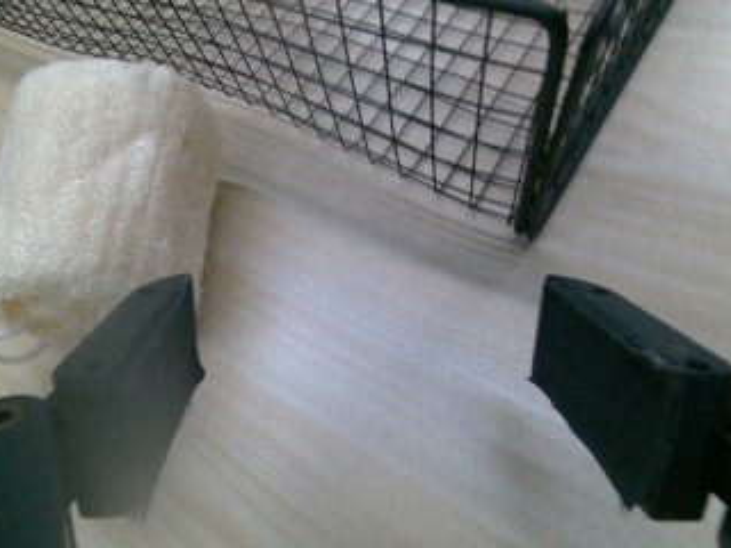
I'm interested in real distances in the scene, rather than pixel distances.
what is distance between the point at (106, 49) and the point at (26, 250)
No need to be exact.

Approximately 19 centimetres.

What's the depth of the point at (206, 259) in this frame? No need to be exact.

Approximately 18 centimetres.

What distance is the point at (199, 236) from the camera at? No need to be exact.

Approximately 15 centimetres.

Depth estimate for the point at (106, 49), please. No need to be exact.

Approximately 25 centimetres.

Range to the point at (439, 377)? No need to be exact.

Approximately 15 centimetres.

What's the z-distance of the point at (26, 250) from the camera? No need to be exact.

Approximately 11 centimetres.

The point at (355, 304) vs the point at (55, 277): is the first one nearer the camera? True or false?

False.

